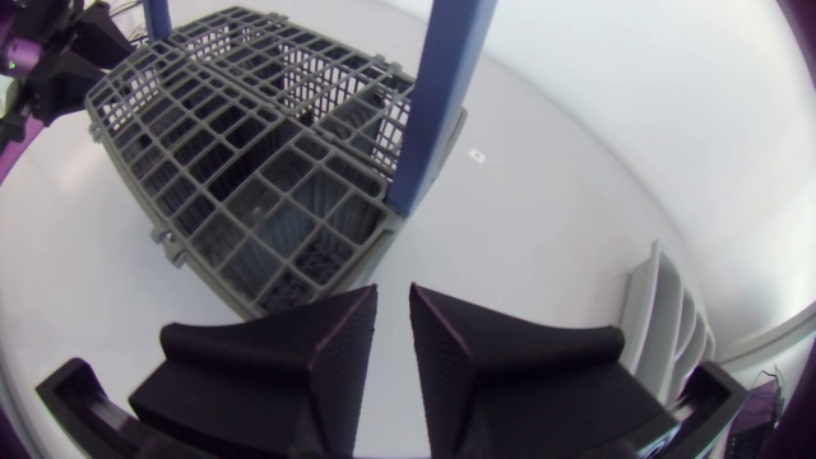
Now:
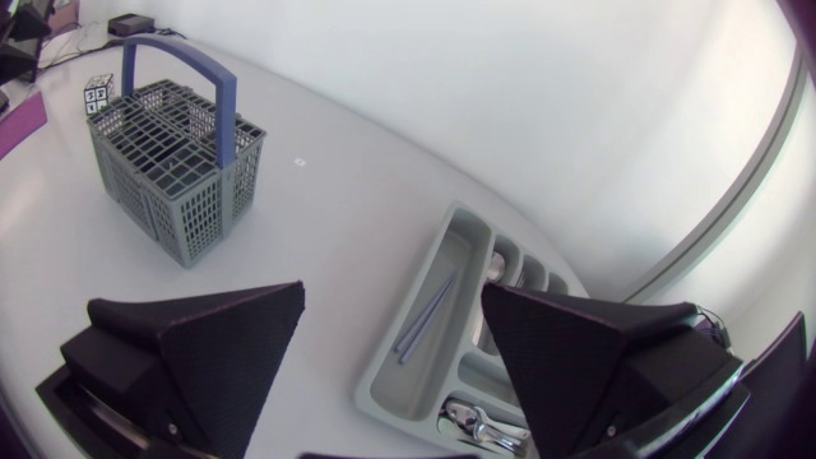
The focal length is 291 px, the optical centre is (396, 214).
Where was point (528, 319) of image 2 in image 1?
on the gripper
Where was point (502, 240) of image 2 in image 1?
[686, 295]
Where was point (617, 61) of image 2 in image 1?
out of view
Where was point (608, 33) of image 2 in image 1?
out of view
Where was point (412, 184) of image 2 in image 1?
[605, 200]
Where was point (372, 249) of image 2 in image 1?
[579, 310]
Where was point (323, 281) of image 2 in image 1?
hidden
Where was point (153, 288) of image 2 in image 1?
hidden
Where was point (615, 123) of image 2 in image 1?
out of view
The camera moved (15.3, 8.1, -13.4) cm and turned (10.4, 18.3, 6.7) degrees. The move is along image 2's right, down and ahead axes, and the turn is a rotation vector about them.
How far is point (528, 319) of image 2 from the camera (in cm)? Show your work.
Match in image 1: it moves with the camera, so can't triangulate
Depth by eye: about 7.1 cm
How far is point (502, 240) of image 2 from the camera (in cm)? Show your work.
Match in image 1: (686, 295)
Lens distortion: too large to triangulate
Depth by eye: about 47.8 cm
